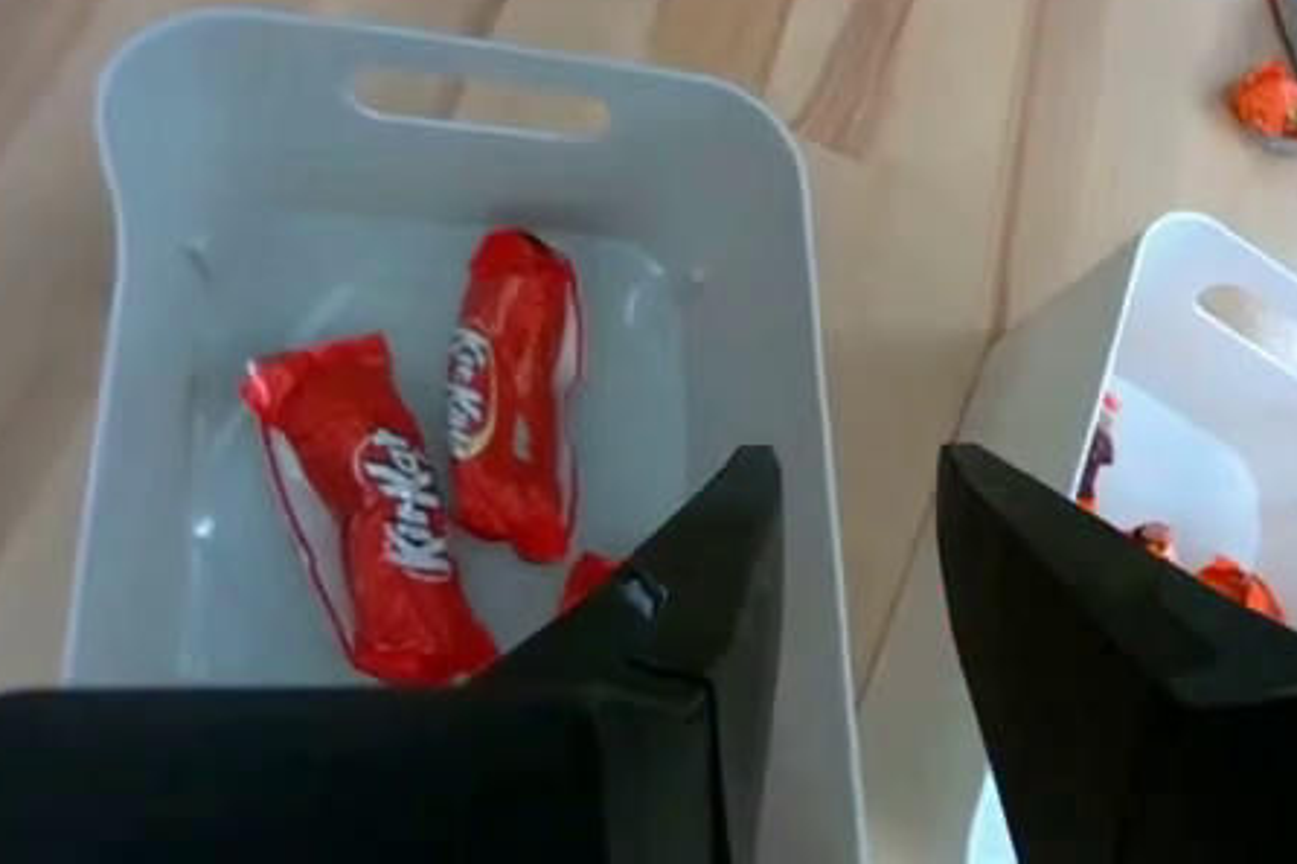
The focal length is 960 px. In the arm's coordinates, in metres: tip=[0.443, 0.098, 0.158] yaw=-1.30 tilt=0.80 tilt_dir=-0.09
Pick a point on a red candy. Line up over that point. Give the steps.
Red candy: at (321, 397)
Going straight down, the gripper lands at: (624, 618)
Offset right in the image ≈ -0.078 m
Offset up in the image ≈ 0.044 m
Image right, in the arm's axes = (cos(yaw), sin(yaw)) = (cos(-1.30), sin(-1.30)) = (0.267, -0.964)
Image up, in the arm's axes = (-sin(yaw), cos(yaw)) = (0.964, 0.267)
Move = offset right · image right + offset up · image up = -0.078 · (0.267, -0.964) + 0.044 · (0.964, 0.267) = (0.022, 0.087) m
Goal = tip + move = (0.443, 0.098) + (0.022, 0.087) = (0.465, 0.185) m
Distance to move = √(0.022² + 0.087²) = 0.090 m
Lined up to begin with (within 0.02 m)? 0.090 ≥ 0.02, so no
